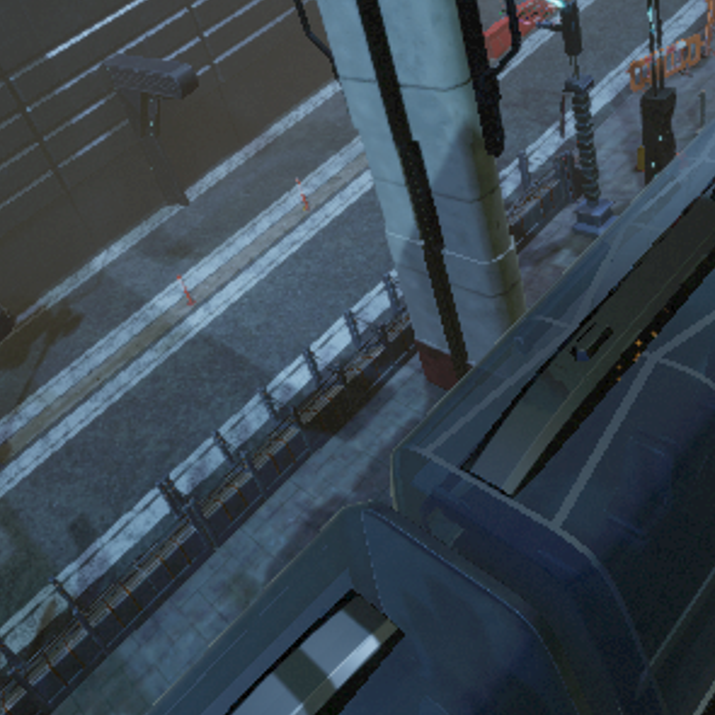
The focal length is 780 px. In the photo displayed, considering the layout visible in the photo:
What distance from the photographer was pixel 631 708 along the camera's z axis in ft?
32.2

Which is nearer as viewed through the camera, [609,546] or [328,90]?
[609,546]

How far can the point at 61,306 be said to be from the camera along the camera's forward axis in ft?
67.2

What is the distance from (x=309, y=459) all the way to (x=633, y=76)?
13068 millimetres

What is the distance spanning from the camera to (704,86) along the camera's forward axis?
20.5m

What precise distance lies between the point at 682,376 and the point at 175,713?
8.47m

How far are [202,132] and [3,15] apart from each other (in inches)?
288

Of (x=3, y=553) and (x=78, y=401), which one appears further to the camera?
(x=78, y=401)

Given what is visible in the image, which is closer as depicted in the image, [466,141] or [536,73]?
[466,141]

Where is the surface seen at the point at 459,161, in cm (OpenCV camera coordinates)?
(134, -274, 1084)

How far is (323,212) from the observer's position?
20659 millimetres

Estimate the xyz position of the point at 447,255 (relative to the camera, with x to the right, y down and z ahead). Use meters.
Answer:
(1.30, -1.65, 12.45)

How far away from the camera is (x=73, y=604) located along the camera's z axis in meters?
13.2

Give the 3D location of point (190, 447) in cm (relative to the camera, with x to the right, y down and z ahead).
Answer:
(-344, 176, 1584)

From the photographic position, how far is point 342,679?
21.9 feet

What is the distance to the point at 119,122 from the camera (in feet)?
68.5

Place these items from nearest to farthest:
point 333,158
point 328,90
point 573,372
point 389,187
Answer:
point 573,372 → point 389,187 → point 333,158 → point 328,90

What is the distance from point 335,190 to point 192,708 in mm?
13395

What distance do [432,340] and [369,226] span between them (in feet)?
19.9

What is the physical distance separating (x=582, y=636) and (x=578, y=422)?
3.53 m

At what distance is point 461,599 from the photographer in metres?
7.95

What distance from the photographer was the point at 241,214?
2158 cm

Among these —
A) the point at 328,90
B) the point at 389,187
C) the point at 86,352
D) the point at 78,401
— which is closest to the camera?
the point at 389,187
